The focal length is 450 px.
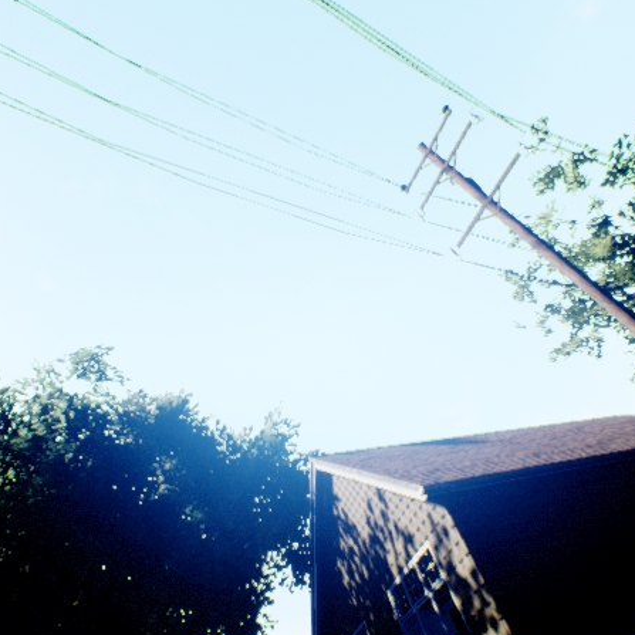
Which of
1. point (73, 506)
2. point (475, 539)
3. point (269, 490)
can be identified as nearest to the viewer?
point (475, 539)

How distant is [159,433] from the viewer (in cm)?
3170

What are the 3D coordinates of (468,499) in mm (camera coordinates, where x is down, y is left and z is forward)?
(4030, -3307, 9878)

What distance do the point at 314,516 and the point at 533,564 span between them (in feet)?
27.2

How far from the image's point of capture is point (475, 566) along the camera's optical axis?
8.72 metres

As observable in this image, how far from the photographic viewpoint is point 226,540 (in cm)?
3175

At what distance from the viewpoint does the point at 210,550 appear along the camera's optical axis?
1176 inches

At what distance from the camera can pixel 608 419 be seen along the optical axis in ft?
66.3

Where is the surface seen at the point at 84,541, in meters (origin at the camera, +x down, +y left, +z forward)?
(13.37, 13.82, 26.32)

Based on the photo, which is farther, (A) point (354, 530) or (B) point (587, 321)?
(B) point (587, 321)

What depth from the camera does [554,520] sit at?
9953mm

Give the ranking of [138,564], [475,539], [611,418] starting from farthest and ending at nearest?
1. [138,564]
2. [611,418]
3. [475,539]

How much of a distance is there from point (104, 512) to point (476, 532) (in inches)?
991

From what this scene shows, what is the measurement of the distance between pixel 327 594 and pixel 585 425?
1232 centimetres

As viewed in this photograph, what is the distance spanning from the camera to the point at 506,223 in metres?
8.64

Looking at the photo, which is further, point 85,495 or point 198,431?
point 198,431

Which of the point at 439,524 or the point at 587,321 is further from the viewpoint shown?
the point at 587,321

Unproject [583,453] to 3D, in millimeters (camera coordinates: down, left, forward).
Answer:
(3595, -6923, 11787)

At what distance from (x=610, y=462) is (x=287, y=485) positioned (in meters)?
23.1

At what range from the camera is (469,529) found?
931 centimetres

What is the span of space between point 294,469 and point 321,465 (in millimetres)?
16438

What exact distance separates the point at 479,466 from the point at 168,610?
34.0m

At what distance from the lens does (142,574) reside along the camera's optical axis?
26.2 meters
